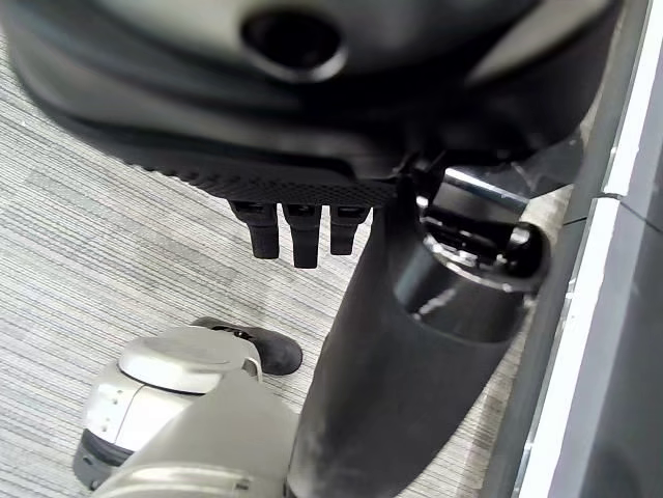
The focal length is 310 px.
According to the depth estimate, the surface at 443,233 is 0.06 m from the camera.
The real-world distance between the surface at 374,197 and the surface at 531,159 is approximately 0.03 m.
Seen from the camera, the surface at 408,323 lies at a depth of 0.06 m.
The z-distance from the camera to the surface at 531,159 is 0.06 m.
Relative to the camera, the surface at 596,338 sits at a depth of 0.48 m.
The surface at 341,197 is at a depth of 0.08 m.
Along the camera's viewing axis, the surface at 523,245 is 0.06 m out.
